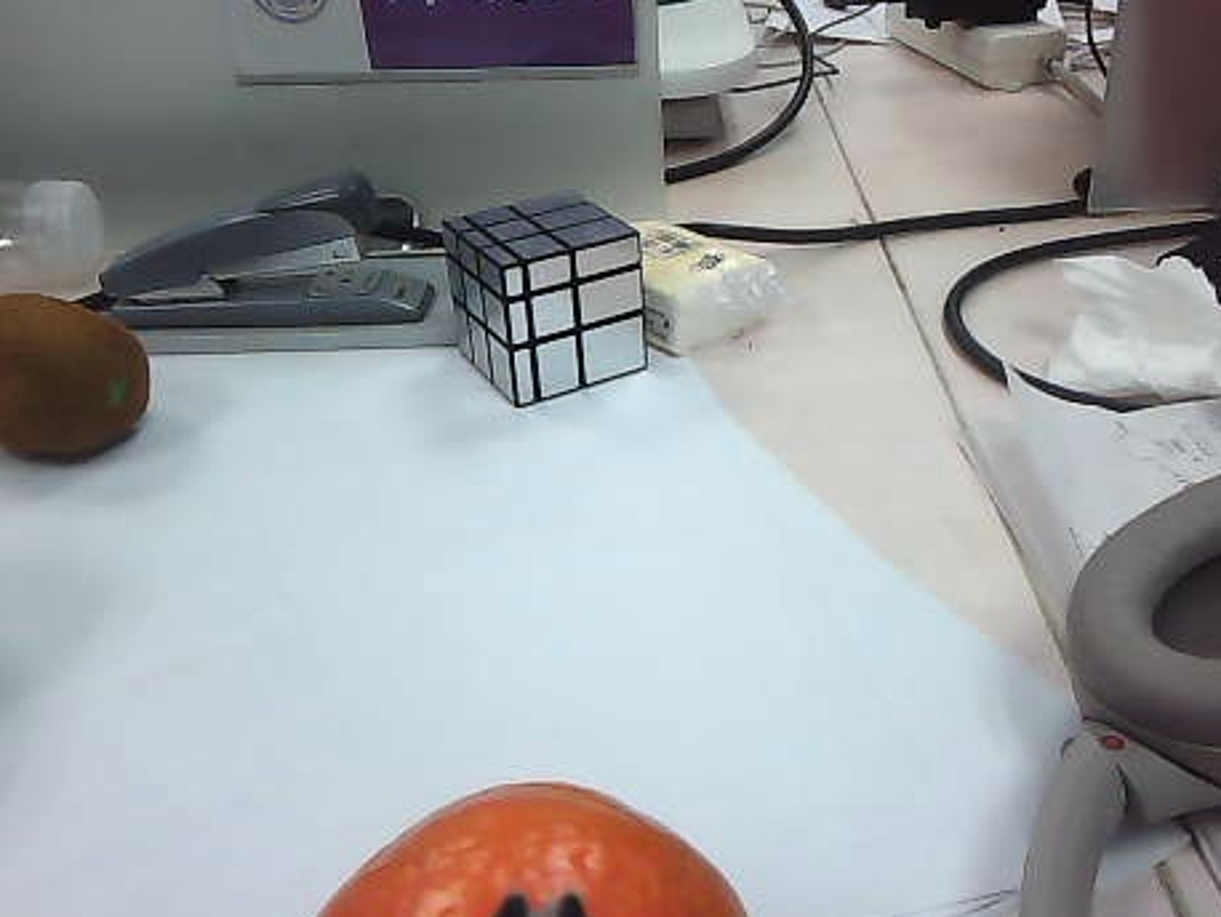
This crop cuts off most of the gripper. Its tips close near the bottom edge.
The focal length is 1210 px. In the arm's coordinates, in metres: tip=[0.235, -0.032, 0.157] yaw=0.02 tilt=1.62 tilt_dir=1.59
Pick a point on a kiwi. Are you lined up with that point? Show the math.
Kiwi: at (35, 374)
Going straight down, the gripper lands: below the picture
Offset right in the picture ≈ -0.212 m
Offset up in the picture ≈ 0.303 m
Picture right, in the arm's axes = (cos(yaw), sin(yaw)) = (cos(0.02), sin(0.02)) = (1.000, 0.020)
Picture up, in the arm's axes = (-sin(yaw), cos(yaw)) = (-0.020, 1.000)
Move = offset right × picture right + offset up × picture up = -0.212 × (1.000, 0.020) + 0.303 × (-0.020, 1.000) = (-0.218, 0.299) m
Target = tip + move = (0.235, -0.032) + (-0.218, 0.299) = (0.017, 0.267) m
Length of the move = √((-0.218)² + 0.299²) = 0.370 m
Lined up (within 0.02 m)? 0.370 ≥ 0.02, so no
